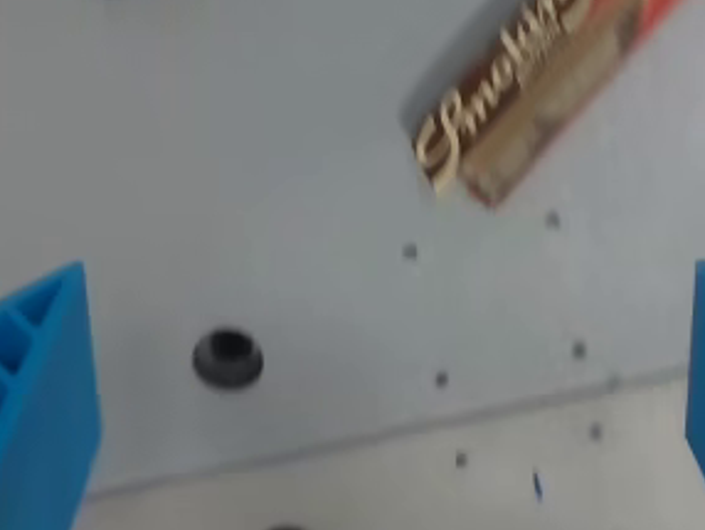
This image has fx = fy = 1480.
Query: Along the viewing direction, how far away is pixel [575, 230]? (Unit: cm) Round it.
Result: 37 centimetres
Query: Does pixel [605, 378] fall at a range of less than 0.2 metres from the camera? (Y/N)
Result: N
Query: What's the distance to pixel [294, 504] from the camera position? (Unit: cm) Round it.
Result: 40 centimetres
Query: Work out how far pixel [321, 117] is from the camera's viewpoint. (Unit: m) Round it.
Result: 0.36 metres
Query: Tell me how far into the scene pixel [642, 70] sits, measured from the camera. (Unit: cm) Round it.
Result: 35 centimetres
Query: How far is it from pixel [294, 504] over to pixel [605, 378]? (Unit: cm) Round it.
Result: 9 centimetres
